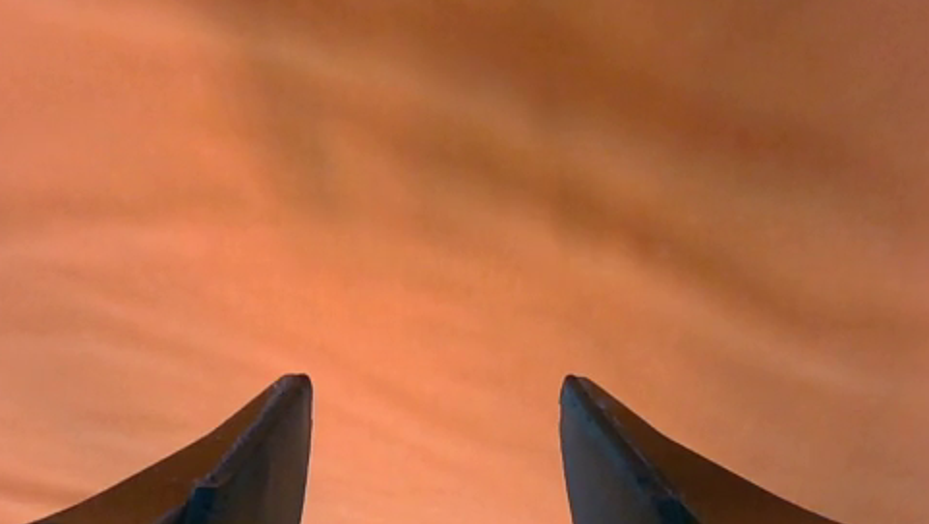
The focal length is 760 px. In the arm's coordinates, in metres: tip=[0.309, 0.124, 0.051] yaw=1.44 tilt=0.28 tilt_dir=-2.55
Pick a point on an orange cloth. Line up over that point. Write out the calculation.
Orange cloth: at (437, 118)
Where the gripper would land: (467, 269)
Gap right in the picture ≈ -0.007 m
Gap up in the picture ≈ 0.039 m
Picture right, in the arm's axes = (cos(yaw), sin(yaw)) = (cos(1.44), sin(1.44)) = (0.130, 0.991)
Picture up, in the arm's axes = (-sin(yaw), cos(yaw)) = (-0.991, 0.130)
Move = gap right × picture right + gap up × picture up = -0.007 × (0.130, 0.991) + 0.039 × (-0.991, 0.130) = (-0.040, -0.002) m
Goal = tip + move = (0.309, 0.124) + (-0.040, -0.002) = (0.269, 0.122) m
Length of the move = √((-0.040)² + (-0.002)²) = 0.040 m
Lined up before moving (within 0.02 m)? 0.040 ≥ 0.02, so no
